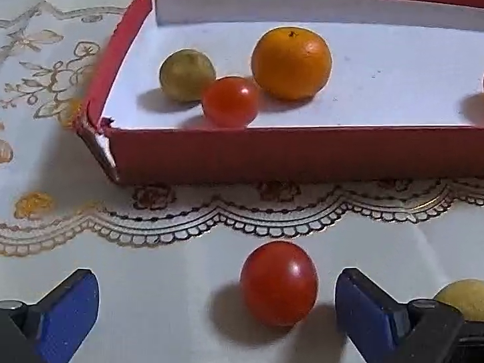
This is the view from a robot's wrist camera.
<question>Is the red cardboard tray at column 402, row 107 farther from or closer to the camera than the red tomato at column 280, row 281? State which. Format: JSON</question>
<answer>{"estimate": "farther"}</answer>
<question>right or left: where does the red tomato at column 280, row 281 have to go to get to the red cardboard tray at column 402, row 107? Format: JSON</question>
<answer>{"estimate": "right"}</answer>
<question>Measured from the red cardboard tray at column 402, row 107, is the red tomato at column 280, row 281 up or down in the camera frame? Format: JSON</question>
<answer>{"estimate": "down"}</answer>
<question>Looking at this image, is the red tomato at column 280, row 281 too wide for a gripper whose fingers open to 2 in? Format: JSON</question>
<answer>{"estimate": false}</answer>
